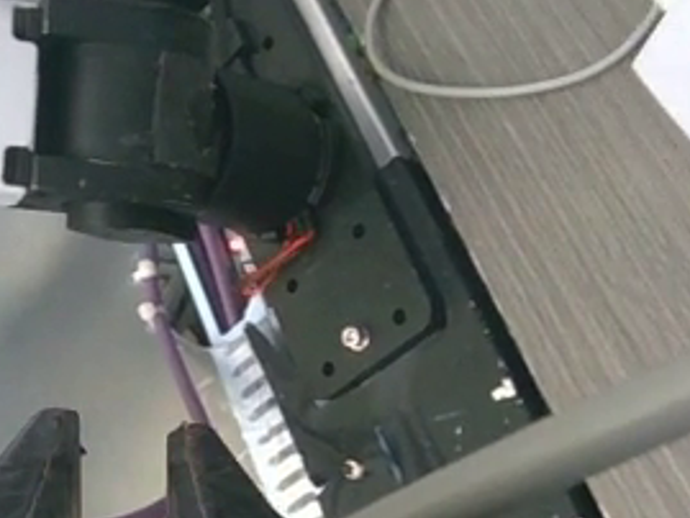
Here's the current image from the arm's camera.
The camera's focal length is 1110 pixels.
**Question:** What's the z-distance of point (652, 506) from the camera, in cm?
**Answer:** 37.6 centimeters

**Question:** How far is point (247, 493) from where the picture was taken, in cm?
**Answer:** 11.3 centimeters

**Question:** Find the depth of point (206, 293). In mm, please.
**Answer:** 516 millimeters

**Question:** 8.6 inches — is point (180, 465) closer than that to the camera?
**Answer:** yes

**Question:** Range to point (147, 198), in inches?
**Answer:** 14.4 inches

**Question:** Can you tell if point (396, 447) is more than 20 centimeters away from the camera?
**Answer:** yes

